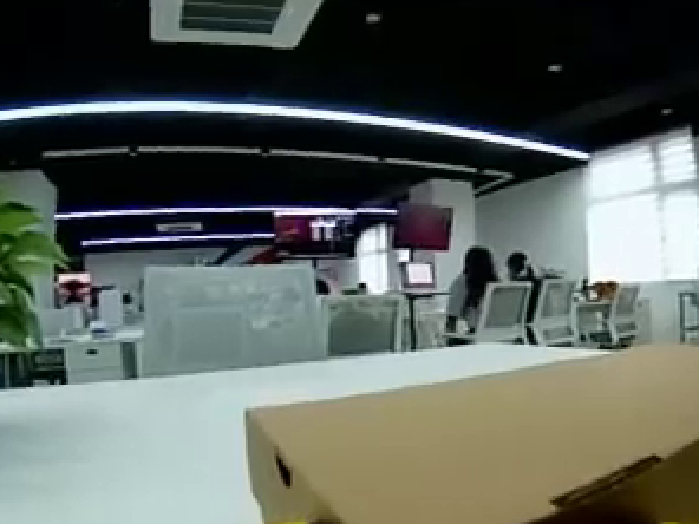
> depth of pixel (563, 161)
(A) 18.1 feet
(B) 83.8 feet
(C) 38.9 feet
(A)
> closer to camera: pixel (119, 79) or pixel (591, 147)?
(A) pixel (591, 147)
(B) pixel (119, 79)
(B)
> Does the camera see pixel (515, 508) from a shorter distance than pixel (298, 105)?
(A) Yes
(B) No
(A)
> How much distance lies between pixel (515, 508) and pixel (591, 147), point to point?
(A) 33.3 feet
(B) 20.1 feet
(B)
> Please tell me the depth of pixel (631, 300) as seen from the camera.
(A) 14.2 feet
(B) 29.4 feet
(C) 20.4 feet
(D) 42.2 feet
(A)
> How far away from the viewer does pixel (551, 249) sit?
(A) 9.3 feet
(B) 18.3 feet
(B)
